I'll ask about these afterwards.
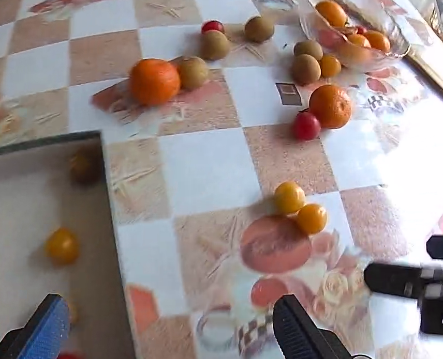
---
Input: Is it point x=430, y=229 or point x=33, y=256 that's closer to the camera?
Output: point x=33, y=256
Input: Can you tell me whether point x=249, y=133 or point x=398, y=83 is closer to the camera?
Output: point x=249, y=133
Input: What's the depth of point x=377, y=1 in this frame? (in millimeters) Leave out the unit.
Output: 303
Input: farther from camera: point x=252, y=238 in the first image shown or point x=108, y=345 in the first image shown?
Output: point x=252, y=238 in the first image shown
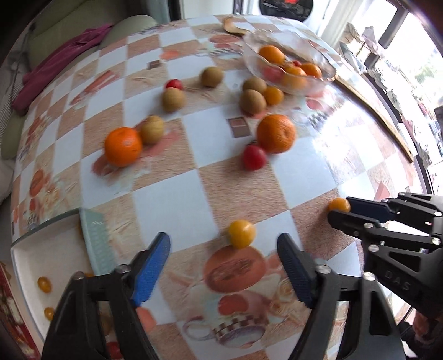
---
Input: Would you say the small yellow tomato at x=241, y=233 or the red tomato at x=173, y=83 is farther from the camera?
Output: red tomato
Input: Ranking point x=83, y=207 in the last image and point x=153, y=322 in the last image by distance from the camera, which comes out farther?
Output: point x=83, y=207 in the last image
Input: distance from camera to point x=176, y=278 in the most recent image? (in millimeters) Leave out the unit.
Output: 126
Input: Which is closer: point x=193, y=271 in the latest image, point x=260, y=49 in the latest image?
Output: point x=193, y=271 in the latest image
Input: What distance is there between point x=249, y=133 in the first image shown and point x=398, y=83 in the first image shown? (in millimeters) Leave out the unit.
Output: 213
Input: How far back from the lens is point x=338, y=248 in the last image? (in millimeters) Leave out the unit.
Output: 137
